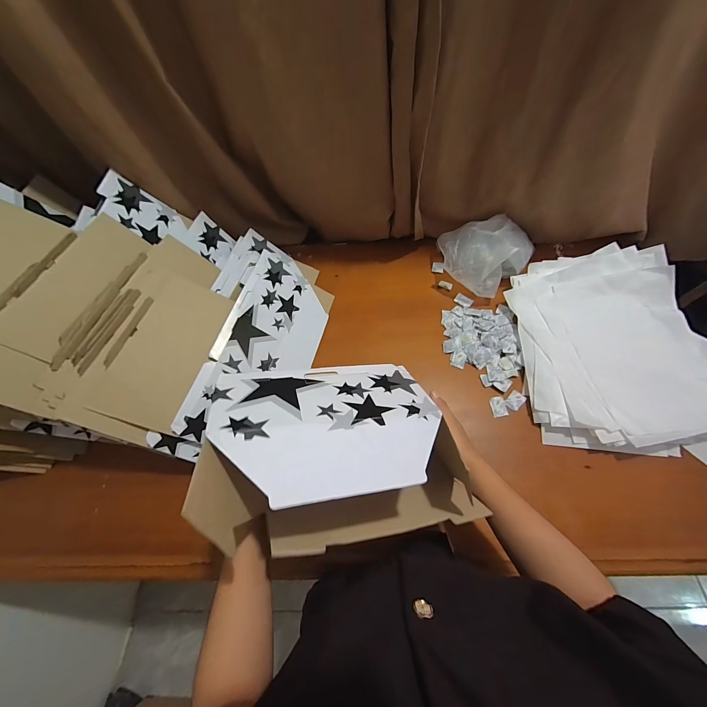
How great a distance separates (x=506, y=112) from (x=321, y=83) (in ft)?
1.059

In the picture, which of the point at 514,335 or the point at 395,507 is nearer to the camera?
the point at 395,507

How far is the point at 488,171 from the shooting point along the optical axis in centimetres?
62.2

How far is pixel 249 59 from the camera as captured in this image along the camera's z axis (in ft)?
1.490

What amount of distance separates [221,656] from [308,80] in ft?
2.531

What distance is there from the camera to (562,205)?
0.651 m

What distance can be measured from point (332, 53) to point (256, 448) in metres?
0.584

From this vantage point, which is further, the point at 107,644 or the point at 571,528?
the point at 107,644

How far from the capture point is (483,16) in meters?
0.427

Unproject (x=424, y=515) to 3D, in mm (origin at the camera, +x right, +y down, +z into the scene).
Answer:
(90, 207, 382)

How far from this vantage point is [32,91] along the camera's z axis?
483 millimetres

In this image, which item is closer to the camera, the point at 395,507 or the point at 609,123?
the point at 395,507

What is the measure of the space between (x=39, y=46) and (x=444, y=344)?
810mm

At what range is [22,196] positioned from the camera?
1.885 ft

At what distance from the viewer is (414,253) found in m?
0.821

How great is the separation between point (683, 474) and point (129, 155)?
1151 mm

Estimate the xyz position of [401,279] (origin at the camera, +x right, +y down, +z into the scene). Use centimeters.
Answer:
(12.4, -19.2, 77.9)

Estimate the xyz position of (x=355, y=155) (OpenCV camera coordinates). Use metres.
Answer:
(0.004, -0.396, 0.598)

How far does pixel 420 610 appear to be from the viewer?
0.716 feet

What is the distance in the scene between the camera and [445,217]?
73.1 cm

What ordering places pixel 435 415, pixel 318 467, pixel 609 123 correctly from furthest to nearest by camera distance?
pixel 609 123 > pixel 435 415 > pixel 318 467

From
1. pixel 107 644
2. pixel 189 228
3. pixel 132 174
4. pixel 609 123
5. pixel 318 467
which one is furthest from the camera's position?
pixel 107 644

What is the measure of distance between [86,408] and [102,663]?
1.075m
